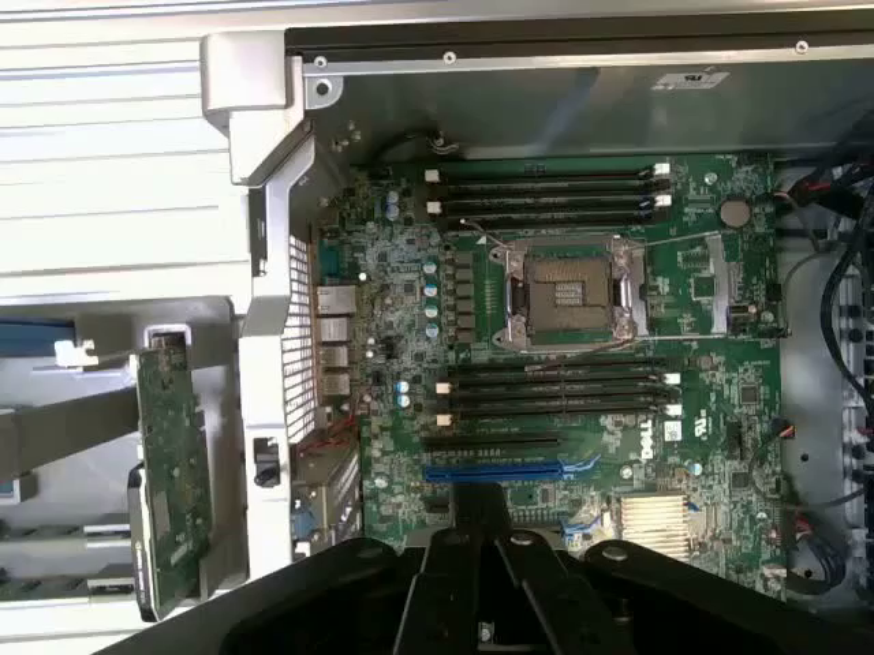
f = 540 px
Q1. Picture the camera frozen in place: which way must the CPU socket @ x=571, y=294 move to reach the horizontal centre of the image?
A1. Left

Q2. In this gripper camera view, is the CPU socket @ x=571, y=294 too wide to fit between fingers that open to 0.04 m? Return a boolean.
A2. True

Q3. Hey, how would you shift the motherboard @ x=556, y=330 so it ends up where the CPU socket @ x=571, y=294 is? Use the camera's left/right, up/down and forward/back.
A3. 0.010 m to the right / 0.024 m up / 0.001 m back

